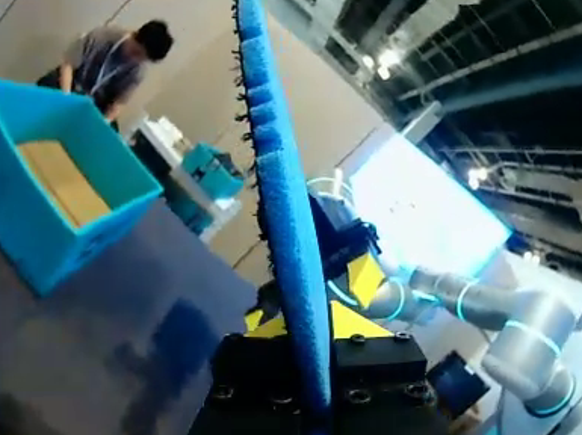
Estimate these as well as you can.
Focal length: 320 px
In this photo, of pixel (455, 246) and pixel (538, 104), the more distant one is pixel (538, 104).
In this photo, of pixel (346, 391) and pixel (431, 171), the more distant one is pixel (431, 171).
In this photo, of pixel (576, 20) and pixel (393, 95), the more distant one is pixel (393, 95).
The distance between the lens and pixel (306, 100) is 8 ft.
